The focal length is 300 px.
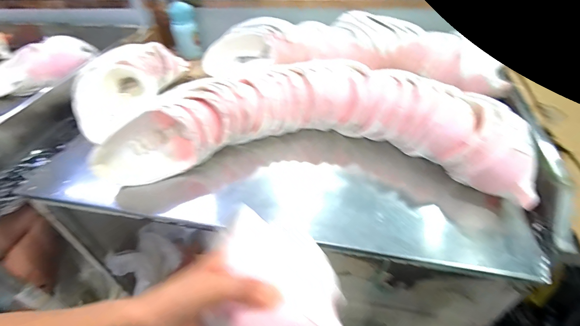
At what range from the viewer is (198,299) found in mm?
260

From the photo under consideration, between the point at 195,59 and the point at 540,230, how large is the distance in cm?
100.4

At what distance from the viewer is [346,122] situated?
644 millimetres

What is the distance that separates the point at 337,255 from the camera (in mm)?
523

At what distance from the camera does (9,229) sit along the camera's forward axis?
0.78m

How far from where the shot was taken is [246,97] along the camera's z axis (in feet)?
2.04

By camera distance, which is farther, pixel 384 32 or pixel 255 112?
pixel 384 32

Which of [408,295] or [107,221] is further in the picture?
[107,221]

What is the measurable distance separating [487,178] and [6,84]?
1223 mm

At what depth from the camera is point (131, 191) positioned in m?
0.61

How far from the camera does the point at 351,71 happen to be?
0.63 m

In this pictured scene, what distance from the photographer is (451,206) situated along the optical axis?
58.9 centimetres

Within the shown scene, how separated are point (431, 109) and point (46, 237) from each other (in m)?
1.07

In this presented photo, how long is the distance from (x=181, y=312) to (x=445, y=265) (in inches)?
15.70

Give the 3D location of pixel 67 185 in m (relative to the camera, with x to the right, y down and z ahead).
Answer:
(-0.470, 0.048, 0.631)

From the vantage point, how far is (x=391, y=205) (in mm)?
548

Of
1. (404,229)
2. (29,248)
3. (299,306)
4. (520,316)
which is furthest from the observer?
(29,248)

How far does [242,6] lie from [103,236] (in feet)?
2.69

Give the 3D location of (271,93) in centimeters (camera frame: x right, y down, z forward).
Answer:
(-3.9, -15.1, 64.7)

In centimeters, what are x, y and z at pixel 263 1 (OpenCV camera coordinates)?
(-8.6, -51.4, 95.3)

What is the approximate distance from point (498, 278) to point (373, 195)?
0.23 meters

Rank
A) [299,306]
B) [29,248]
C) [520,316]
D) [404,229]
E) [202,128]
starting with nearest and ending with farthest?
[299,306] → [404,229] → [202,128] → [520,316] → [29,248]

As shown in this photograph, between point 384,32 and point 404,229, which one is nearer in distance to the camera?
point 404,229
